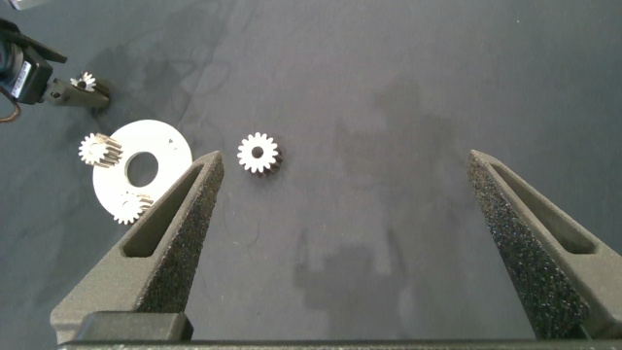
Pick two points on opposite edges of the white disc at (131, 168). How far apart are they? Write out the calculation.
Actual span ≈ 13.8 cm
Edges: (100, 202), (172, 127)
Apparent span = √((172 − 100)² + (202 − 127)²) = 104 px
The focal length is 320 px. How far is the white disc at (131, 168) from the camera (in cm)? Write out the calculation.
Depth = focal length × actual span / apparent span = 320 × 13.8 / 104 = 42.5 cm
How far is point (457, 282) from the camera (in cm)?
36.3
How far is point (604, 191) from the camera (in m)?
0.36
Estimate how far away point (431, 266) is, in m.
0.37
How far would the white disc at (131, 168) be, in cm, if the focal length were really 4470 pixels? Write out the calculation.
Depth = focal length × actual span / apparent span = 4470 × 13.8 / 104 = 593.1 cm
